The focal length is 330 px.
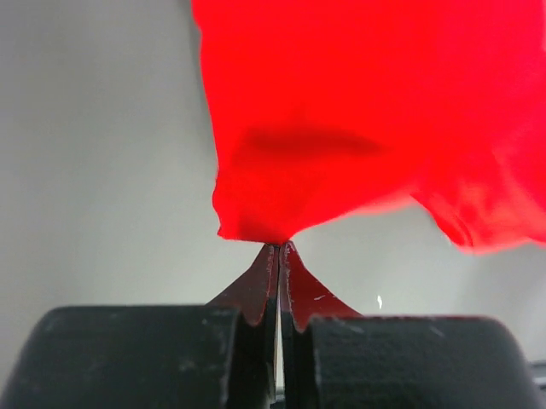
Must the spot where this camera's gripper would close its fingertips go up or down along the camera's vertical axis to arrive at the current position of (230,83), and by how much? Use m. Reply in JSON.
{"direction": "up", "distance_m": 0.093}

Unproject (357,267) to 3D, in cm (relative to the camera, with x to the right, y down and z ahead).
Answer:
(7.5, 5.8, 31.0)

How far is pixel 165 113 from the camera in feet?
0.69

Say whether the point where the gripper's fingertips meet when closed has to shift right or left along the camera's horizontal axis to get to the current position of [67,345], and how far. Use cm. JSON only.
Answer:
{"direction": "left", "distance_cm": 2.1}

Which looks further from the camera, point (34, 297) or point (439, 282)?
point (439, 282)

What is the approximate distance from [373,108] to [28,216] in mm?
240

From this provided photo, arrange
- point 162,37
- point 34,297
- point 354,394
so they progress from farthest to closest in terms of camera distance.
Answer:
point 34,297, point 162,37, point 354,394

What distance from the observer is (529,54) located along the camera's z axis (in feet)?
0.73

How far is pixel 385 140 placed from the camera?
0.768ft

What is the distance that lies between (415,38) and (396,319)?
22.3 cm

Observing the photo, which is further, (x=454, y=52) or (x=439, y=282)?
(x=439, y=282)

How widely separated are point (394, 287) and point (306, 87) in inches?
8.85

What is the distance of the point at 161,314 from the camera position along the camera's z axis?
0.112 ft

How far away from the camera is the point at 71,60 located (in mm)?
186

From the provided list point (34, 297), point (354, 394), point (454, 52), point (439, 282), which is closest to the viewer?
point (354, 394)

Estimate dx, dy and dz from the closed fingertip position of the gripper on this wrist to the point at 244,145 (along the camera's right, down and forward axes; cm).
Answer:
(-2.2, -5.8, 6.6)

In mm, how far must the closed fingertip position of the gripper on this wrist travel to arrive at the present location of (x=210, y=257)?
131

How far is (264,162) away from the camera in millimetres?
215

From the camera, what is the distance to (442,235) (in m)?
0.32

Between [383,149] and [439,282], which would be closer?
[383,149]

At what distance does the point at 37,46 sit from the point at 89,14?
3.3cm

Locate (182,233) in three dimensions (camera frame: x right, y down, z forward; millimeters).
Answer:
(-71, 21, 250)

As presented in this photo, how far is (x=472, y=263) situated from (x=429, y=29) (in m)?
0.25

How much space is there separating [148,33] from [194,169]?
86mm

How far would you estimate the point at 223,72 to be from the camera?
19.8 centimetres

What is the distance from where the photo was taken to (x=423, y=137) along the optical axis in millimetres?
241

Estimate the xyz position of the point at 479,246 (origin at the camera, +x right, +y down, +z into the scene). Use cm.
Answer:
(18.9, 3.9, 31.0)
